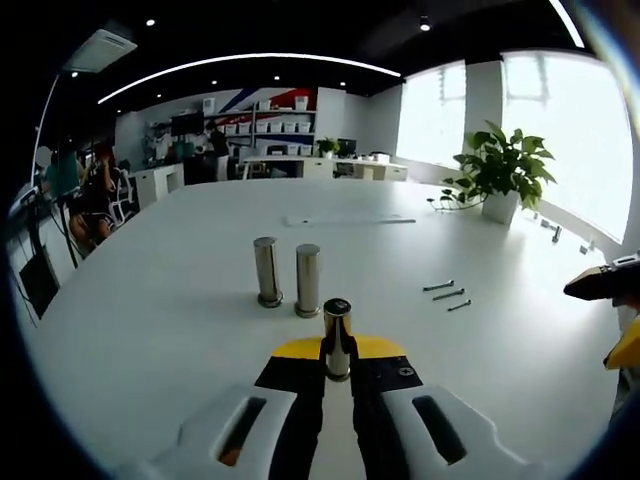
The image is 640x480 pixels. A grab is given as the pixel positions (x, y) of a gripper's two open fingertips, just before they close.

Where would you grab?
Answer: [[245, 273], [289, 269]]

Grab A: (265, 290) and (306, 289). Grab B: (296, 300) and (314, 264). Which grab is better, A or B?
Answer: B

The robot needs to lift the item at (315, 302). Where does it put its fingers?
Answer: [[288, 281], [327, 280]]

